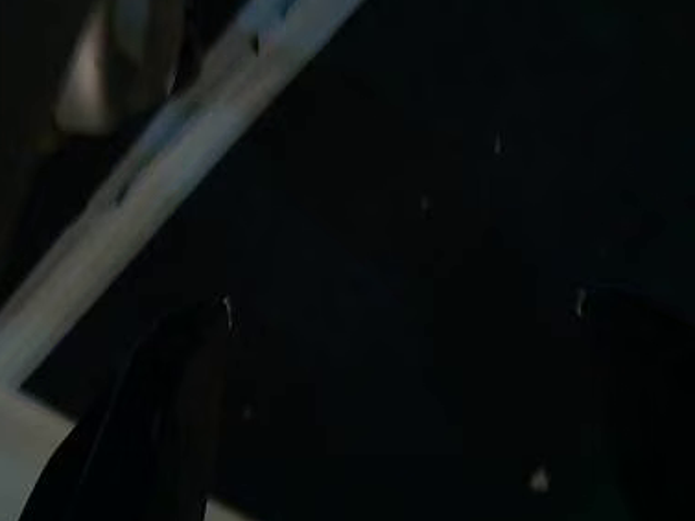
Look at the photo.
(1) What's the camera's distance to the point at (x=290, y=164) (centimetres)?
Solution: roughly 50.9 centimetres
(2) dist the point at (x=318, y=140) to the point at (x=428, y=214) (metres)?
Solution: roughly 0.094 metres
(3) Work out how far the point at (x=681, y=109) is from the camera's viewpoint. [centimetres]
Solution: roughly 49.5 centimetres
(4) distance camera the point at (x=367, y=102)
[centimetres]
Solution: roughly 48.4 centimetres
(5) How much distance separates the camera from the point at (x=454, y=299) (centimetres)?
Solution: roughly 55.9 centimetres
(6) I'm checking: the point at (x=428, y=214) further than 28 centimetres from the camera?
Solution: yes
